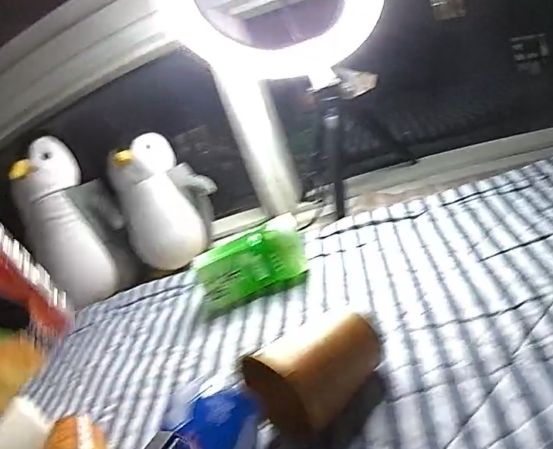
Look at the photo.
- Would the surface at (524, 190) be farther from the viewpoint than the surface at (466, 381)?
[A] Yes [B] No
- [A] Yes
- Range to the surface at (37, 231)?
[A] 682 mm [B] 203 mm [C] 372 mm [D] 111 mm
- [A] 682 mm
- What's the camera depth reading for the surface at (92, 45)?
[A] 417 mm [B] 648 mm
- [B] 648 mm
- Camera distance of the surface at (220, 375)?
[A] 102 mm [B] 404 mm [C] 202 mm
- [B] 404 mm
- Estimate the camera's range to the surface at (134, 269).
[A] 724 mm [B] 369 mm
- [A] 724 mm
